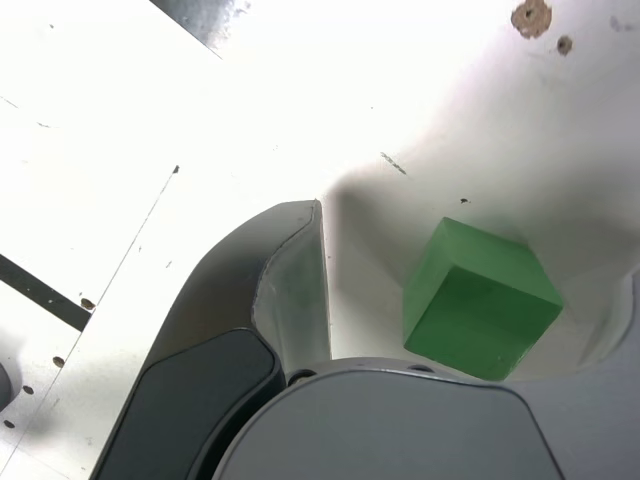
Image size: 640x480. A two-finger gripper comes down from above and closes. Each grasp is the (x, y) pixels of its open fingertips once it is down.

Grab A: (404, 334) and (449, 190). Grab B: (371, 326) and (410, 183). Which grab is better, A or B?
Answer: A

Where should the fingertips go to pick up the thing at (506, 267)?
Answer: [[384, 315], [568, 260]]

